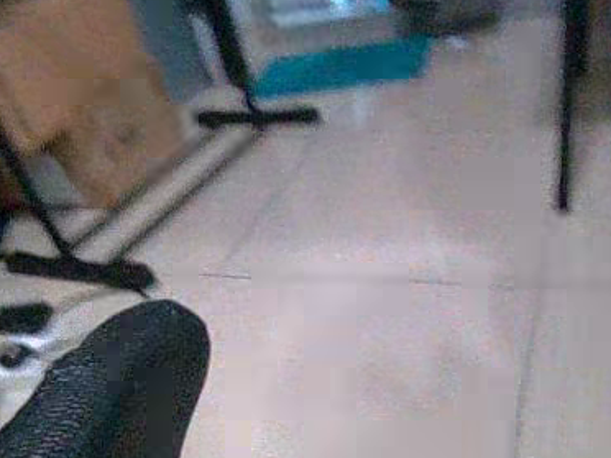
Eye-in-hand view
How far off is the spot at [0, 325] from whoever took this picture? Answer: ~1066 mm
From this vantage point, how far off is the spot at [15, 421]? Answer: ~70 mm
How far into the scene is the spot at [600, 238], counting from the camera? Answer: ~985 mm
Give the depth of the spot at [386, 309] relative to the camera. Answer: ~973 mm
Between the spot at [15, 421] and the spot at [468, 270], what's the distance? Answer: ~972 mm
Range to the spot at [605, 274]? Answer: ~919 mm
